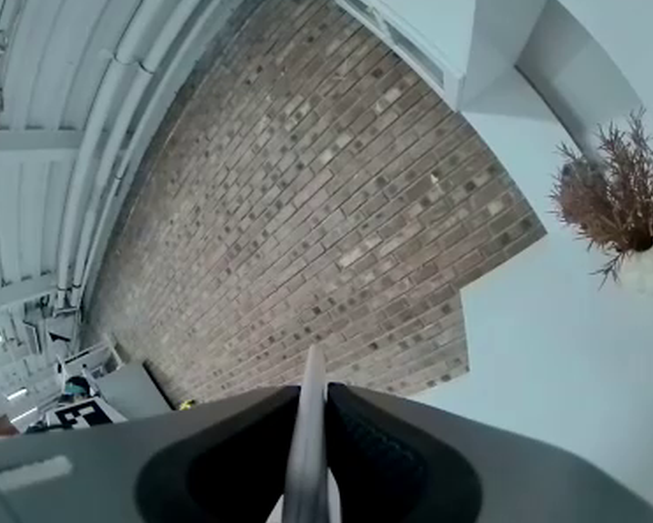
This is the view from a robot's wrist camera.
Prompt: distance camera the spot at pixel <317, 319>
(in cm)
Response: 133.3 cm.

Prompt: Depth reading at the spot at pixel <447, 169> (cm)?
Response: 94.4 cm.

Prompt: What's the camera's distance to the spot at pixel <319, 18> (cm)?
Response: 96.7 cm.

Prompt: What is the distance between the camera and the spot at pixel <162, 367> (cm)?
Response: 214.2 cm.

